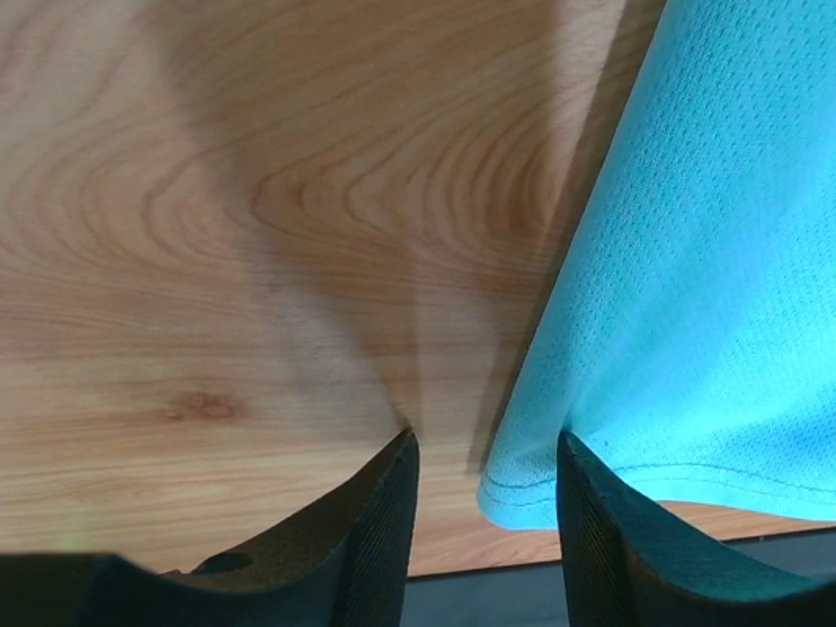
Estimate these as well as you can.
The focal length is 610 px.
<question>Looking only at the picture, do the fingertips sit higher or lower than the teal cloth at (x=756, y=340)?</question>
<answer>The fingertips are lower in the picture.</answer>
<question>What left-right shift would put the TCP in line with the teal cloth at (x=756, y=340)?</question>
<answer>5.7 centimetres right, approximately.</answer>
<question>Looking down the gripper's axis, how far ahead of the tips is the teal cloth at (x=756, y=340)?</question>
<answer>Looks like 0.6 centimetres.</answer>
